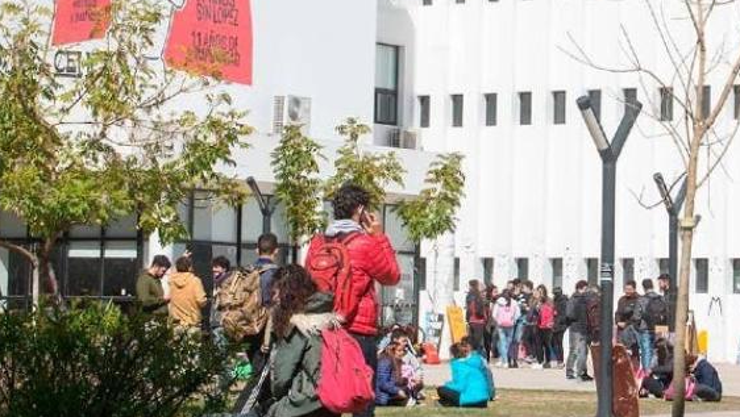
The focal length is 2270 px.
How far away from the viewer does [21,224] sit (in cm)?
4414

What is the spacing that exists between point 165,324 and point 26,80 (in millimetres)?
17007

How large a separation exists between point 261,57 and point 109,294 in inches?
238

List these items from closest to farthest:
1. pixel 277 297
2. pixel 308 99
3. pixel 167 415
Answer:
pixel 167 415, pixel 277 297, pixel 308 99

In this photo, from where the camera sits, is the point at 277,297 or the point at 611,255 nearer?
the point at 277,297

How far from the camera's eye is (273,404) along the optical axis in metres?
11.6

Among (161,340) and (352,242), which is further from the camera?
(352,242)

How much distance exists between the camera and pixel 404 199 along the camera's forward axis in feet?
147

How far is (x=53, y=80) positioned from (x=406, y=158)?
23193 mm

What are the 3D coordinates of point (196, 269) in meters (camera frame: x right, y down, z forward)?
(-3.37, 1.18, 44.25)

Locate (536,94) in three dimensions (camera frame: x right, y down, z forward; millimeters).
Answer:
(4172, -2869, 56927)

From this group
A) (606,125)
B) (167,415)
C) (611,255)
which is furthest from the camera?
(606,125)

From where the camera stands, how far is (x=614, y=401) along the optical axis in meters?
22.3

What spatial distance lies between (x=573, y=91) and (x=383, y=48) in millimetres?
4827

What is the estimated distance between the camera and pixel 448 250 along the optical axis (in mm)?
57333

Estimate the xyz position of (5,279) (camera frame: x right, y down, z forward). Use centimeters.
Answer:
(-692, 135, 4321)

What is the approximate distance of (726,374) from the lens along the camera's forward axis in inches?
1732

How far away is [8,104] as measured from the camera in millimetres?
25523

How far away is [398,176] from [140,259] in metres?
7.75

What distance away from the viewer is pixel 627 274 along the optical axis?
55.1 metres

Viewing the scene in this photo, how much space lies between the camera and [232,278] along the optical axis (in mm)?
16065

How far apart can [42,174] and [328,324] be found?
1460 centimetres

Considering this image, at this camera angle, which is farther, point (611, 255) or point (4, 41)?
point (4, 41)
